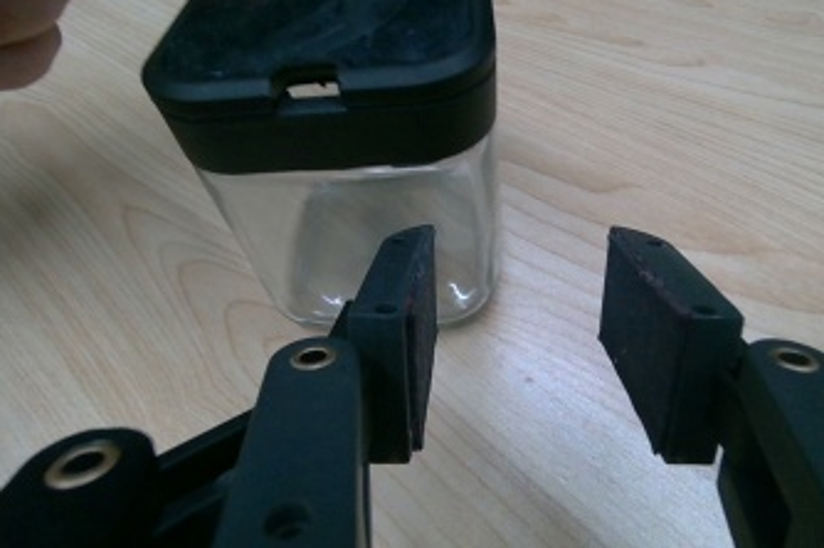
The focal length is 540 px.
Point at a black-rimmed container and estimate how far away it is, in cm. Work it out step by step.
Pixel: (319, 77)
Opposite edges: (178, 139), (489, 139)
Apparent size = 489 − 178 = 311 px
Actual size ≈ 6.3 cm
Distance from the camera = focal length × actual size / apparent size = 540 × 6.3 / 311 = 10.9 cm
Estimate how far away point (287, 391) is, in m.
0.065
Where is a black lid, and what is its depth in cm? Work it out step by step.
Pixel: (371, 23)
Opposite edges: (146, 64), (494, 64)
Apparent size = 494 − 146 = 348 px
Actual size ≈ 6.8 cm
Distance from the camera = focal length × actual size / apparent size = 540 × 6.8 / 348 = 10.6 cm
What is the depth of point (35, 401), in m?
0.156
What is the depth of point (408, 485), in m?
0.135
